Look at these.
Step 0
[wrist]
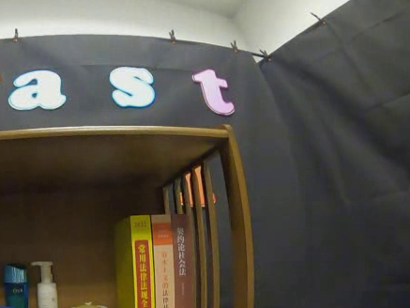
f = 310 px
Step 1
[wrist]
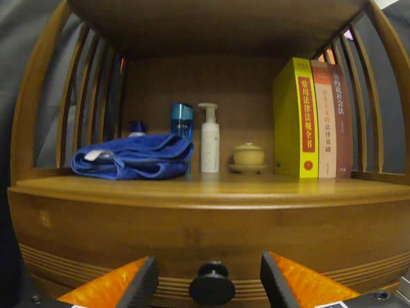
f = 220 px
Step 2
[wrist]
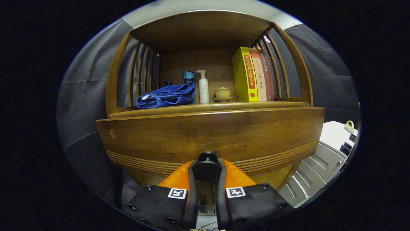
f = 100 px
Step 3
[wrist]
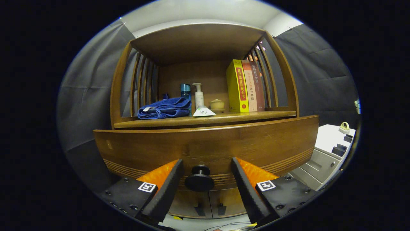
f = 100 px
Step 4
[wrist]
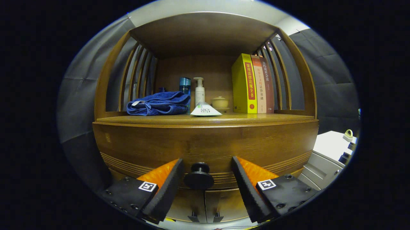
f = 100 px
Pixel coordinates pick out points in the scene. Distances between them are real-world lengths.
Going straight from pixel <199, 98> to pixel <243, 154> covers 0.397 m.
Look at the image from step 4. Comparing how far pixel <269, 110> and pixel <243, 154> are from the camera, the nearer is pixel <243, 154>.
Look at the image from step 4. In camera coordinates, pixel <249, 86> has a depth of 0.377 m.
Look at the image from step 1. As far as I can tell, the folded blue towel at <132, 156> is 0.319 m from the camera.
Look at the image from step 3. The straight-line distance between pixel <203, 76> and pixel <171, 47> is 0.270 m.
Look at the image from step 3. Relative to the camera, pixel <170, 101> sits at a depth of 0.371 m.
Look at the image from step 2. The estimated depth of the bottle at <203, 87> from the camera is 0.495 m.
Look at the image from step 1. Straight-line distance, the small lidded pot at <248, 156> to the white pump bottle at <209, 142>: 0.103 m.
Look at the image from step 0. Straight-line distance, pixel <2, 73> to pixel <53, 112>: 0.348 m.
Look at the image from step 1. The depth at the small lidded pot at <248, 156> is 0.499 m.
